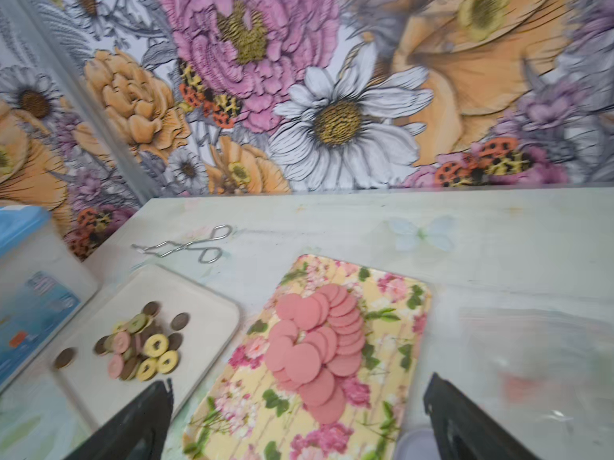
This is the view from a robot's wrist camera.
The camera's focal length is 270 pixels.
Question: I'm trying to figure out if the point at (103,364) or the point at (282,195) is closer to the camera. Which?
Answer: point at (103,364)

Question: How far is the point at (41,54) from where the picture was taken? Answer in centimetres. Round it. Leave out the unit.
Answer: 62

Question: Any idea how far the point at (282,195) is from the point at (41,54)? Answer in centimetres. Round it. Leave out the unit.
Answer: 64

